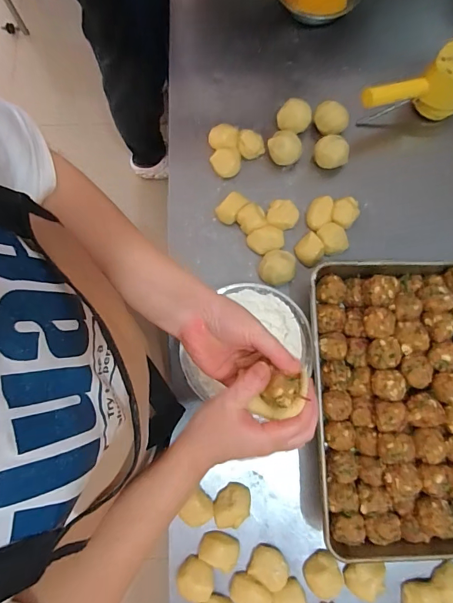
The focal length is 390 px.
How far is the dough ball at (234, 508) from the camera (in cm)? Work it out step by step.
Edge pixels: (232, 482), (232, 528)
Actual size ~ 6.8 cm
Size in the image = 528 - 482 = 46 px
Distance from the camera = focal length * actual size / size in the image = 390 * 6.8 / 46 = 57.7 cm
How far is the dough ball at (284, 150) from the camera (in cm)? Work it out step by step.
Edge pixels: (284, 130), (284, 166)
Actual size ~ 6.3 cm
Size in the image = 166 - 130 = 36 px
Distance from the camera = focal length * actual size / size in the image = 390 * 6.3 / 36 = 68.2 cm
